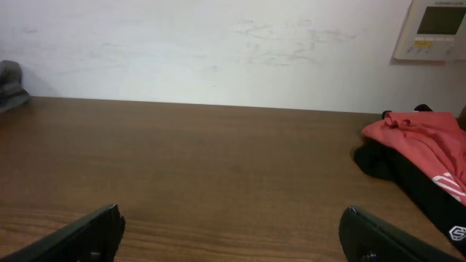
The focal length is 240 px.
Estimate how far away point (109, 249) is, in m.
0.086
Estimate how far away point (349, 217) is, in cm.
9.0
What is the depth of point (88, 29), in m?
0.563
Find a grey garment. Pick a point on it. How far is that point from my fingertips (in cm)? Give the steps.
Where the fingertips would meet: at (230, 217), depth ≈ 9.5 cm
Grey garment: at (15, 95), depth ≈ 59.2 cm
Ahead = object depth - fingertip depth = 59.2 - 9.5 = 49.7 cm
Right of the fingertips ≈ -54.4 cm
Down from the fingertips ≈ -12.2 cm
Distance = √(ahead² + right² + down²) = √(49.7² + (-54.4)² + (-12.2)²) = 74.7 cm
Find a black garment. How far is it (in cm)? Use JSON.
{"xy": [382, 163], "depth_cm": 39.9}
